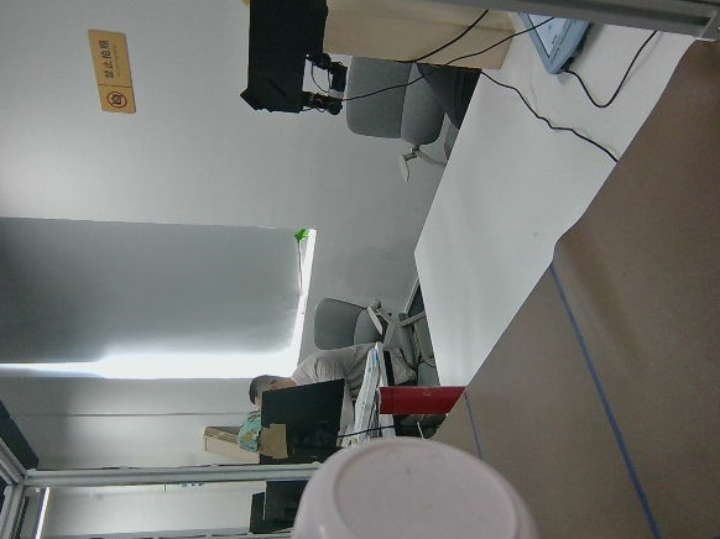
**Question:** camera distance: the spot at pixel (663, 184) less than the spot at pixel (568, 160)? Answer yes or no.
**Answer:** yes

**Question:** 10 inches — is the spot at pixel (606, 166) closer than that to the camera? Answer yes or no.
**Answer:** no

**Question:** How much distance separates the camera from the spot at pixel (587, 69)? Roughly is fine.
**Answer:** Roughly 37 inches from the viewpoint.

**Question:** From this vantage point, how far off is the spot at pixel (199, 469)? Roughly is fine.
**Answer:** Roughly 52 inches.

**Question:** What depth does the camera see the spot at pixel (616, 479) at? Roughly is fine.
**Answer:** It's 26 inches away.

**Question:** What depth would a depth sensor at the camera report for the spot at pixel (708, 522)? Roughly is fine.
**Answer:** I'd say 21 inches.

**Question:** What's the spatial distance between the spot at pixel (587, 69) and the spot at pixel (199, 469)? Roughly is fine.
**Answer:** 46 inches or so.

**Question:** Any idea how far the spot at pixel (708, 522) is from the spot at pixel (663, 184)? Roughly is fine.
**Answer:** roughly 13 inches

